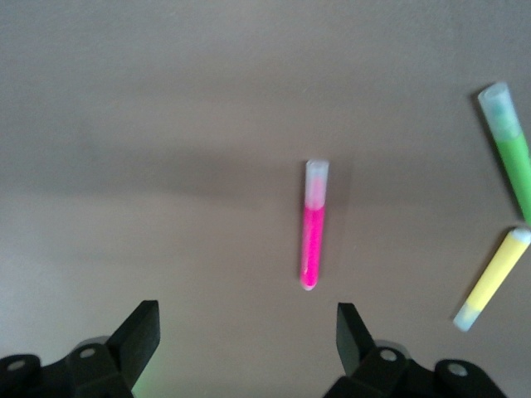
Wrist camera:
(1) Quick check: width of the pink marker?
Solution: 0.017 m
